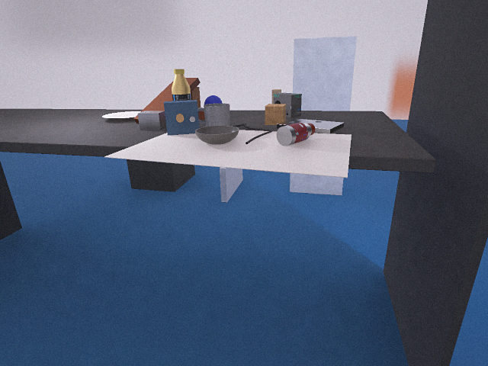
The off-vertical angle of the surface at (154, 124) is 0°.
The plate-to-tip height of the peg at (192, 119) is 1.2 centimetres.
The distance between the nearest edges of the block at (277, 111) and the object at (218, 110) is 11.0 centimetres.
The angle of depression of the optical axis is 21°.
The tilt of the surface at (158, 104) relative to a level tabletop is 29°.
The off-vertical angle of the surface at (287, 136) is 0°.
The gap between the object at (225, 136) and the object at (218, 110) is 8.3 centimetres.
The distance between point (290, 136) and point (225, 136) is 14.7 centimetres.
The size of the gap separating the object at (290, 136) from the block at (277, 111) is 17.5 centimetres.
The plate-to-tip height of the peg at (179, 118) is 1.7 centimetres.
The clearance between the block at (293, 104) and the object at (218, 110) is 24.1 centimetres.
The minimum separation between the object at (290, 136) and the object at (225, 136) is 9.1 centimetres.
